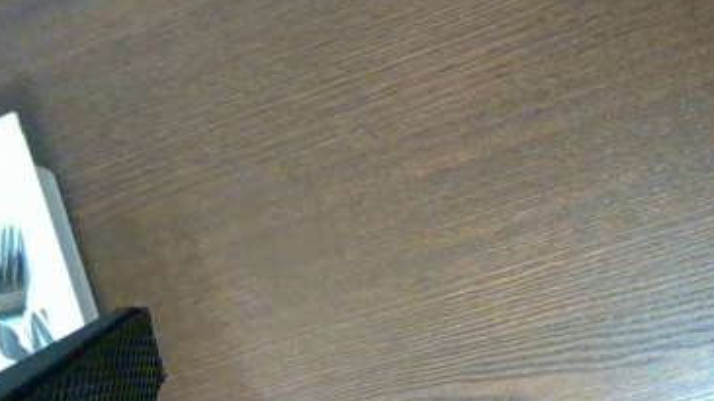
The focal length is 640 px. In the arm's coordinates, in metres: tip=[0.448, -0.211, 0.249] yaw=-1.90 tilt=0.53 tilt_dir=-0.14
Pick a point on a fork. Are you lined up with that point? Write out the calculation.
Fork: at (10, 267)
Where the gripper would land: (509, 216)
Gap right in the picture ≈ -0.284 m
Gap up in the picture ≈ -0.032 m
Picture right, in the arm's axes = (cos(yaw), sin(yaw)) = (cos(-1.90), sin(-1.90)) = (-0.323, -0.946)
Picture up, in the arm's axes = (-sin(yaw), cos(yaw)) = (0.946, -0.323)
Move = gap right × picture right + gap up × picture up = -0.284 × (-0.323, -0.946) + (-0.032) × (0.946, -0.323) = (0.061, 0.279) m
New position = tip + move = (0.448, -0.211) + (0.061, 0.279) = (0.509, 0.068) m
Length of the move = √(0.061² + 0.279²) = 0.286 m
Lined up (within 0.02 m)? 0.286 ≥ 0.02, so no
